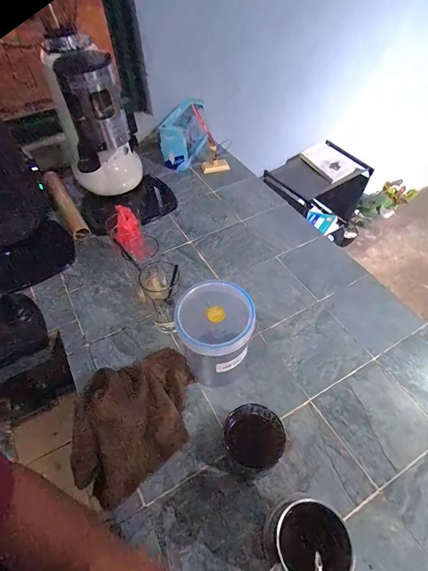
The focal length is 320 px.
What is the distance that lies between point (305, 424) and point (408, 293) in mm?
1789

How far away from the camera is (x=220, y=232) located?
83.2cm

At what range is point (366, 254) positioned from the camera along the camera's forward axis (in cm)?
219.5

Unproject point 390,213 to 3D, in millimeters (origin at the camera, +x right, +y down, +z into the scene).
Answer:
(1329, -544, 2430)

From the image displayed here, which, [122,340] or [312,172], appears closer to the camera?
[122,340]

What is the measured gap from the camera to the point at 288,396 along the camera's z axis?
1.821 feet

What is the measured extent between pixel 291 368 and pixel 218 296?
0.659 feet

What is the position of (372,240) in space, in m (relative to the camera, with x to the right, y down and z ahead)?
(1.112, -0.314, 2.260)

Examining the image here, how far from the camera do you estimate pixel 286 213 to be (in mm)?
885

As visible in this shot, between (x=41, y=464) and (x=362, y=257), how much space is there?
2.163 meters

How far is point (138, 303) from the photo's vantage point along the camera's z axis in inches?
27.12

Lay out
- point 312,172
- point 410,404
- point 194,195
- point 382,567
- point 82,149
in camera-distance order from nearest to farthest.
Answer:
point 382,567 → point 410,404 → point 82,149 → point 194,195 → point 312,172

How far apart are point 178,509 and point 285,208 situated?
73.7cm

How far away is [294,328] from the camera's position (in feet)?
2.095

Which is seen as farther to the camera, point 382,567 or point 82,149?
point 82,149

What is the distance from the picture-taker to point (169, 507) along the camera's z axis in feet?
1.512

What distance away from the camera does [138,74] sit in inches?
35.71

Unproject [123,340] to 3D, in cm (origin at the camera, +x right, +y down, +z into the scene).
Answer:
(-18.0, 11.1, 64.5)

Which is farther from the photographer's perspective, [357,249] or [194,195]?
[357,249]

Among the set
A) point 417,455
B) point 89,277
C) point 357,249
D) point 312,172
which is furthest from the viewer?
point 357,249

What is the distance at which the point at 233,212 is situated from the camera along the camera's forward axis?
884 millimetres

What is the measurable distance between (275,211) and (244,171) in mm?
191

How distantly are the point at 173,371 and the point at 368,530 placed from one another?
36.2 centimetres
